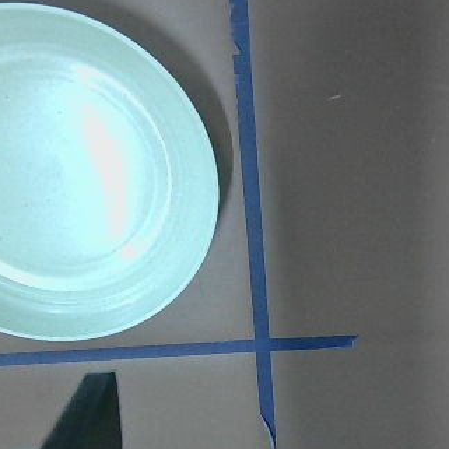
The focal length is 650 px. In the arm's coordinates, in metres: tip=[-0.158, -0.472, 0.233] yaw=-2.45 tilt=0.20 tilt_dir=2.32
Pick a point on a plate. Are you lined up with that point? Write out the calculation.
Plate: pixel (37, 160)
Going straight down, the gripper lands at: (290, 135)
Offset right in the image ≈ -0.145 m
Offset up in the image ≈ -0.011 m
Image right, in the arm's axes = (cos(yaw), sin(yaw)) = (cos(-2.45), sin(-2.45)) = (-0.770, -0.638)
Image up, in the arm's axes = (-sin(yaw), cos(yaw)) = (0.638, -0.770)
Move = offset right · image right + offset up · image up = -0.145 · (-0.770, -0.638) + (-0.011) · (0.638, -0.770) = (0.105, 0.101) m
Target = tip + move = (-0.158, -0.472) + (0.105, 0.101) = (-0.053, -0.371) m
Length of the move = √(0.105² + 0.101²) = 0.146 m
Lined up (within 0.02 m)? 0.146 ≥ 0.02, so no
